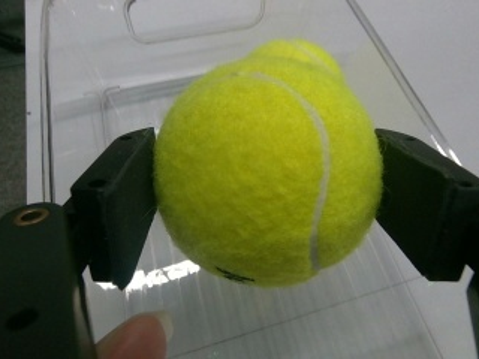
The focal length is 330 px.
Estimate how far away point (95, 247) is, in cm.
7.9
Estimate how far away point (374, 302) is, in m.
0.18
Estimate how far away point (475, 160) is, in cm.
22.1
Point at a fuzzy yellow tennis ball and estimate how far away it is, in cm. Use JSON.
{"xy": [267, 159], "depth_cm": 8.0}
